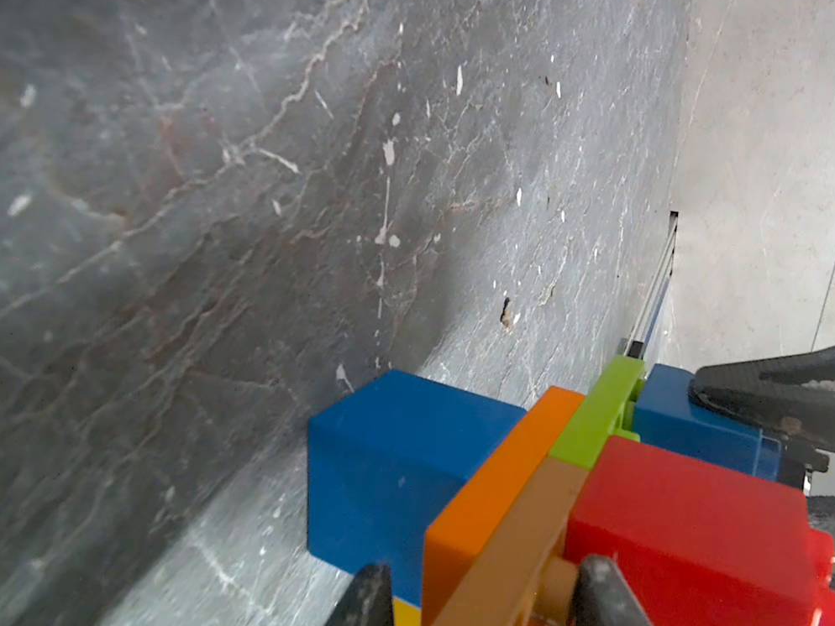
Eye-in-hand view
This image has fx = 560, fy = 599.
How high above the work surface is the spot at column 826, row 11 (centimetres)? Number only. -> 11.0
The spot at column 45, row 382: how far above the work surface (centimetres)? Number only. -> 0.0
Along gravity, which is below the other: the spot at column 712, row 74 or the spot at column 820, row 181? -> spot at column 712, row 74
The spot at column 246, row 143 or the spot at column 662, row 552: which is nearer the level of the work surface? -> spot at column 246, row 143
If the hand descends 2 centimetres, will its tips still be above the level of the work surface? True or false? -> true
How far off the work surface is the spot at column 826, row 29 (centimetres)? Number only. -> 11.3
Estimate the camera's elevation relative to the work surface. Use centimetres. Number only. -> 7.5
